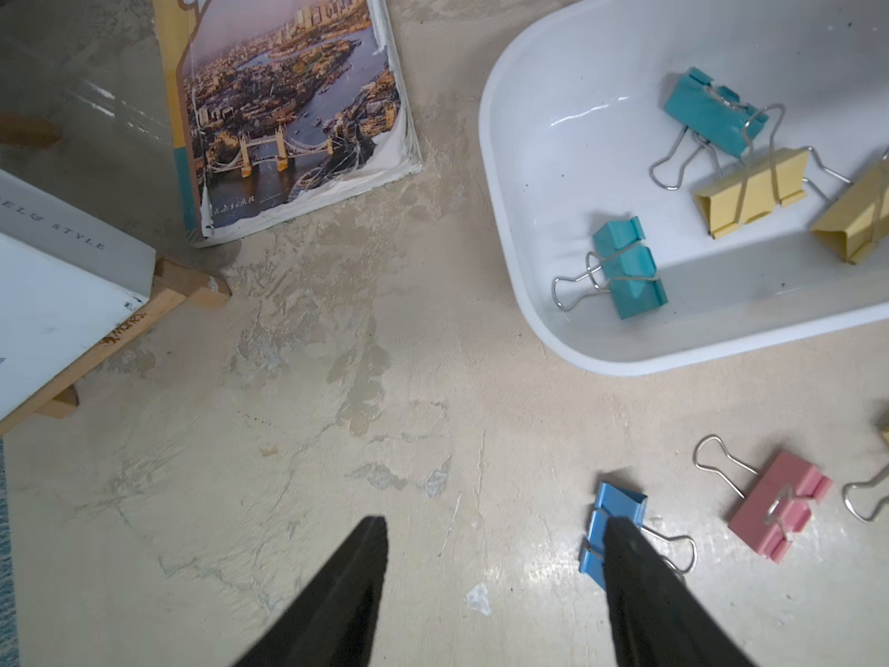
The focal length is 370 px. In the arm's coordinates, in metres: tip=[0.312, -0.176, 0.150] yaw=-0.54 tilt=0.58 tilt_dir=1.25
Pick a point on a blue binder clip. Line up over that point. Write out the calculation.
Blue binder clip: pixel (617, 501)
Spot straight below the gripper: (530, 435)
Offset right in the picture ≈ 0.048 m
Offset up in the picture ≈ -0.030 m
Picture right, in the arm's axes = (cos(yaw), sin(yaw)) = (cos(-0.54), sin(-0.54)) = (0.858, -0.514)
Picture up, in the arm's axes = (-sin(yaw), cos(yaw)) = (0.514, 0.858)
Move = offset right × picture right + offset up × picture up = 0.048 × (0.858, -0.514) + (-0.030) × (0.514, 0.858) = (0.026, -0.050) m
Target = tip + move = (0.312, -0.176) + (0.026, -0.050) = (0.338, -0.226) m
Length of the move = √(0.026² + (-0.050)²) = 0.056 m
Lined up already (within 0.02 m)? 0.056 ≥ 0.02, so no
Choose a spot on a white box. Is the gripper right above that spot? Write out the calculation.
White box: pixel (65, 272)
Spot straight below the gripper: (530, 435)
Offset right in the picture ≈ -0.213 m
Offset up in the picture ≈ 0.083 m
Picture right, in the arm's axes = (cos(yaw), sin(yaw)) = (cos(-0.54), sin(-0.54)) = (0.858, -0.514)
Picture up, in the arm's axes = (-sin(yaw), cos(yaw)) = (0.514, 0.858)
Move = offset right × picture right + offset up × picture up = -0.213 × (0.858, -0.514) + 0.083 × (0.514, 0.858) = (-0.140, 0.181) m
Target = tip + move = (0.312, -0.176) + (-0.140, 0.181) = (0.172, 0.005) m
Length of the move = √((-0.140)² + 0.181²) = 0.229 m
Lined up (within 0.02 m)? 0.229 ≥ 0.02, so no
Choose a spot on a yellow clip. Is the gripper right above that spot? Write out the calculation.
Yellow clip: pixel (862, 216)
Spot straight below the gripper: (530, 435)
Offset right in the picture ≈ 0.168 m
Offset up in the picture ≈ 0.107 m
Picture right, in the arm's axes = (cos(yaw), sin(yaw)) = (cos(-0.54), sin(-0.54)) = (0.858, -0.514)
Picture up, in the arm's axes = (-sin(yaw), cos(yaw)) = (0.514, 0.858)
Move = offset right × picture right + offset up × picture up = 0.168 × (0.858, -0.514) + 0.107 × (0.514, 0.858) = (0.199, 0.005) m
Target = tip + move = (0.312, -0.176) + (0.199, 0.005) = (0.511, -0.171) m
Length of the move = √(0.199² + 0.005²) = 0.199 m
Lined up (within 0.02 m)? 0.199 ≥ 0.02, so no
